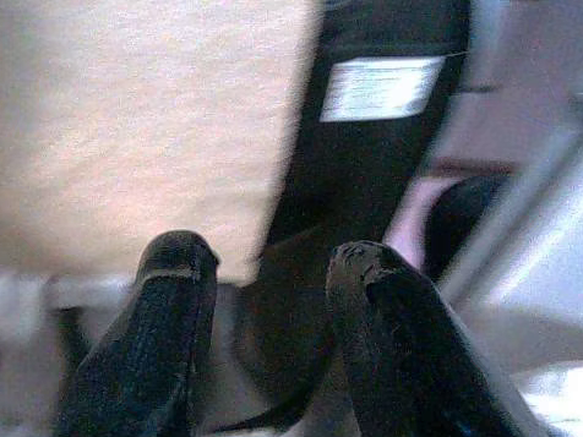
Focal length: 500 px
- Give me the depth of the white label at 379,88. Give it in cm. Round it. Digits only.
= 31
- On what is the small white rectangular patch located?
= On a black, strap-like object.
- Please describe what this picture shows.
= The blurred picture shows two dark gripper fingers in front of a large pale beige surface, a black object bearing a white patch, and an indistinct background with pink and grey areas.
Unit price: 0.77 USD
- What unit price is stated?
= The stated unit price is 0.77 USD.
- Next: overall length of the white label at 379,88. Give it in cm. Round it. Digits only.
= 7
